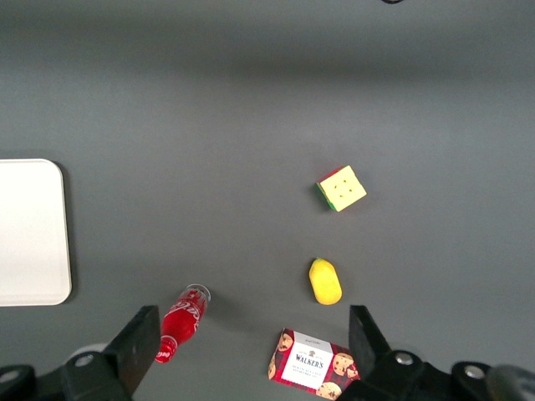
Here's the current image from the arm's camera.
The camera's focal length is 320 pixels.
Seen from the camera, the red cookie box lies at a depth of 573 mm.
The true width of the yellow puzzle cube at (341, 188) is 60 mm.
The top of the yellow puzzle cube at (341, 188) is 52 mm above the table.
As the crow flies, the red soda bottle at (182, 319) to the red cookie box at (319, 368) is 268 mm.
